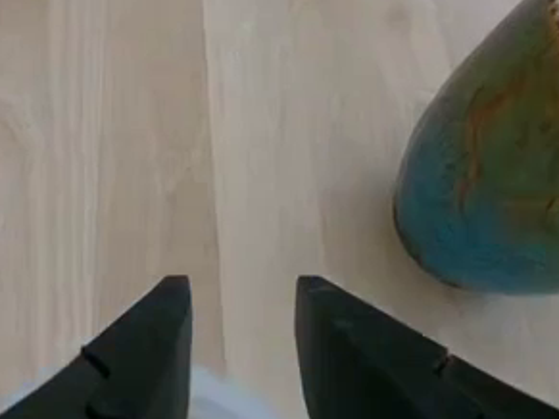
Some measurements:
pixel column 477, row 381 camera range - 7 cm.
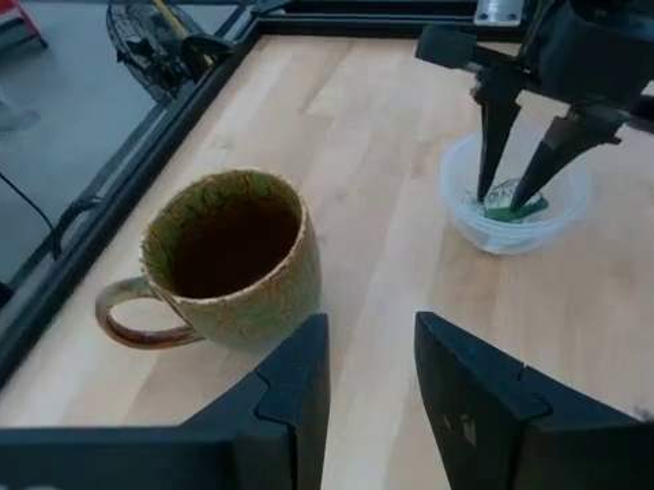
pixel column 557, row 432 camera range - 5 cm.
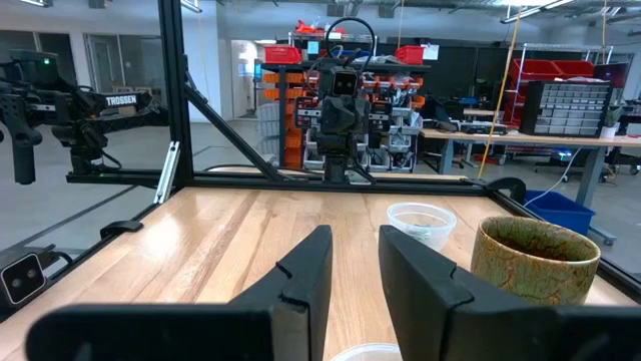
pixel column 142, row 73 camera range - 502 cm.
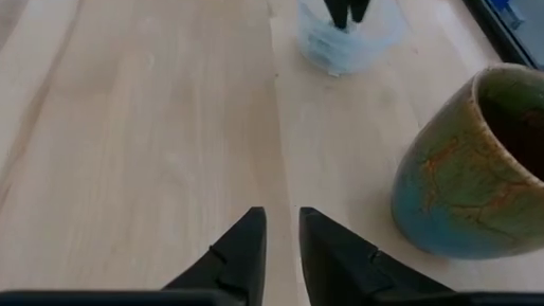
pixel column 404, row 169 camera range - 24 cm.
